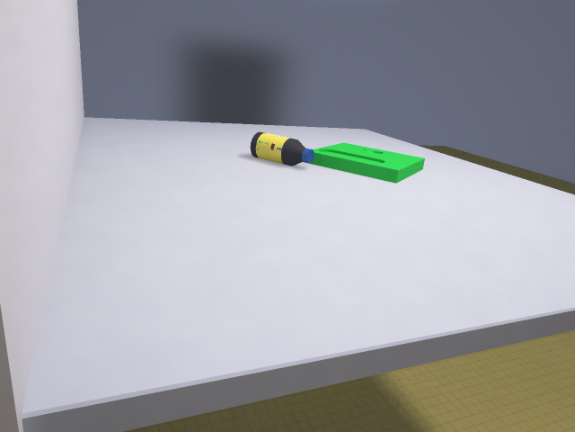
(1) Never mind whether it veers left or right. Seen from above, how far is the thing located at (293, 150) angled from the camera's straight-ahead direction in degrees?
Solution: 58 deg
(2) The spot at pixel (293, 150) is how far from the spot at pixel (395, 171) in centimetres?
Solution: 21.2cm
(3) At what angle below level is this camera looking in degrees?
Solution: 19 deg
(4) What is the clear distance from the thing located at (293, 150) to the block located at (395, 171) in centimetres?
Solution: 2.6cm
